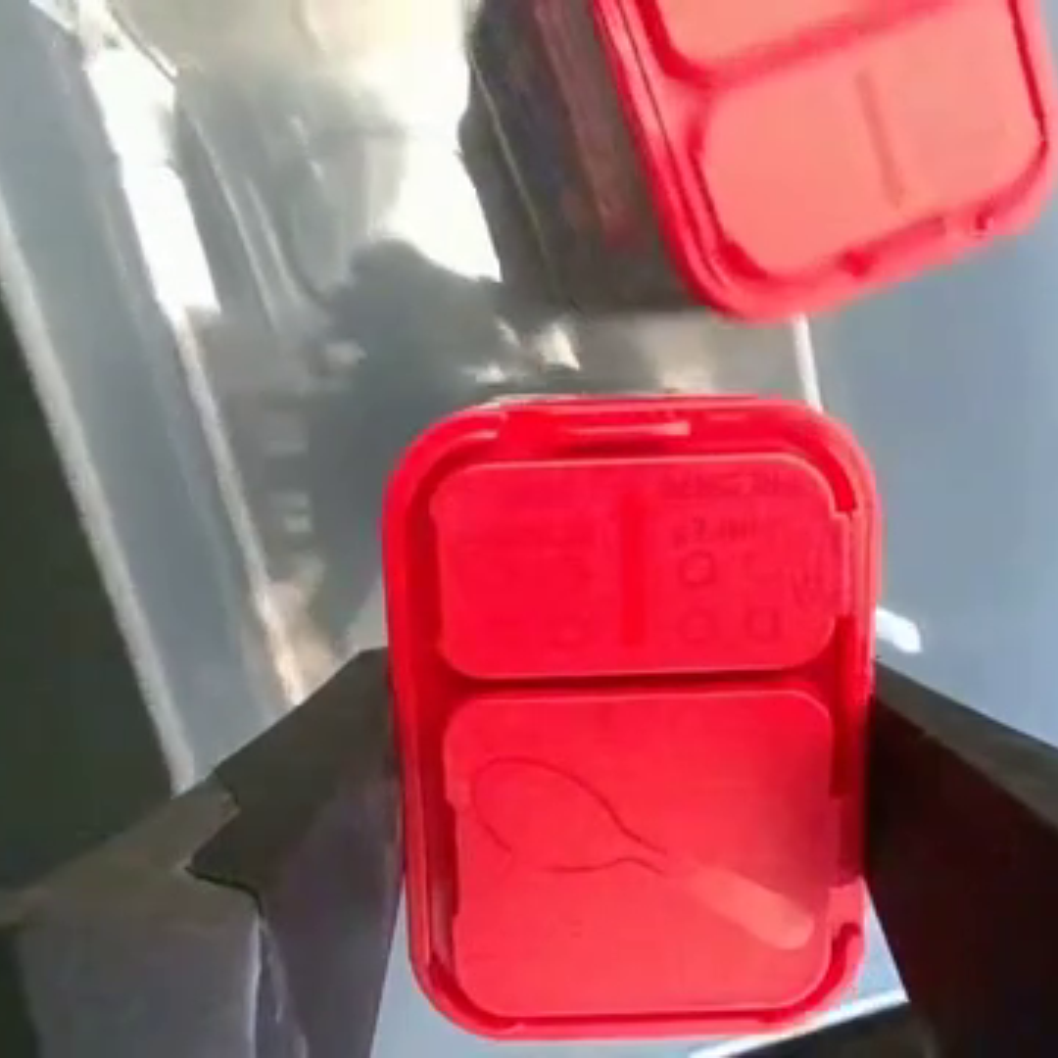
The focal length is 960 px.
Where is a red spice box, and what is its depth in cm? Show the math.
Pixel: (630, 706)
Edges: (395, 720), (865, 720)
Span in the image = 865 - 395 = 470 px
True span ≈ 4.5 cm
Depth = focal length · true span / span in the image = 960 · 4.5 / 470 = 9.2 cm
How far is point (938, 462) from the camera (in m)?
0.207
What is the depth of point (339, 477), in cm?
18.8
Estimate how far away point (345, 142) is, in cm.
17.7
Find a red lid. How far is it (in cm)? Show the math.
Pixel: (462, 733)
Edges: (395, 718), (865, 718)
Span in the image = 865 - 395 = 470 px
True span ≈ 4.5 cm
Depth = focal length · true span / span in the image = 960 · 4.5 / 470 = 9.2 cm
